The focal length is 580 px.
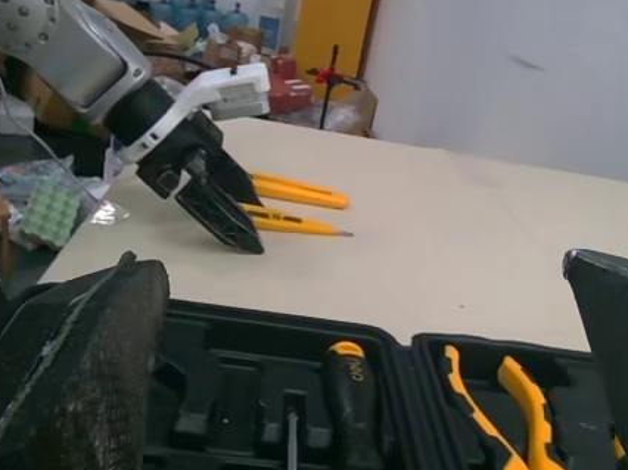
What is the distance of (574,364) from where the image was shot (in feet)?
1.035

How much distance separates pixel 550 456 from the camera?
24.8 cm

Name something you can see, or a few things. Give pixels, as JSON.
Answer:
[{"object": "big cream table", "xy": [451, 226]}, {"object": "bare white wall", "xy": [597, 3]}]

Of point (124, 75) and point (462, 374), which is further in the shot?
point (124, 75)

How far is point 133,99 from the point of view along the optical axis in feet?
1.280

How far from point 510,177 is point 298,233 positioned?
375 millimetres

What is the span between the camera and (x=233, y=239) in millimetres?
412

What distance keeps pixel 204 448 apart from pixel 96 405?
18.7 centimetres

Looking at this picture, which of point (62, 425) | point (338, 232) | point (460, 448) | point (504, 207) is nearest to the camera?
point (62, 425)

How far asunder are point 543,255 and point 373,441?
335 mm

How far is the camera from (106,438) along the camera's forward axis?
0.071 metres

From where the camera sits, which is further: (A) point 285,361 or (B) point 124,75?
(B) point 124,75

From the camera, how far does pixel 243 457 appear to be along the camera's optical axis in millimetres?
243

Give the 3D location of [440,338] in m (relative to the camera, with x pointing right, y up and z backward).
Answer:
(0.068, -0.055, -0.313)

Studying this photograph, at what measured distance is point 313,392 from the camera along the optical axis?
0.888 feet

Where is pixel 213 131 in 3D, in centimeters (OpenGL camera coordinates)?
(-7.2, 7.5, -41.6)

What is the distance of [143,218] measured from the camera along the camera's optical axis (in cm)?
43.7

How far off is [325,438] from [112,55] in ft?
0.903
